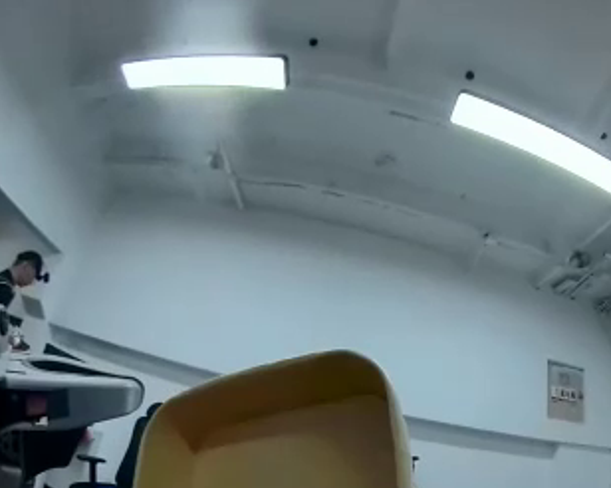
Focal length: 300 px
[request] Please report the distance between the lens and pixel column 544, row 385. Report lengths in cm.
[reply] 181.7
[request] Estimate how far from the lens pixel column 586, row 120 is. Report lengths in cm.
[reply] 157.7
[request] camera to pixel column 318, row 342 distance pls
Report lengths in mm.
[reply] 2311
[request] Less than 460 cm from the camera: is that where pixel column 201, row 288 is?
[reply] yes
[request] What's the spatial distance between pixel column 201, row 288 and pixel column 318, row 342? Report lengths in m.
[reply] 1.158
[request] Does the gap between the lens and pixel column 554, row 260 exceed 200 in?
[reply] no
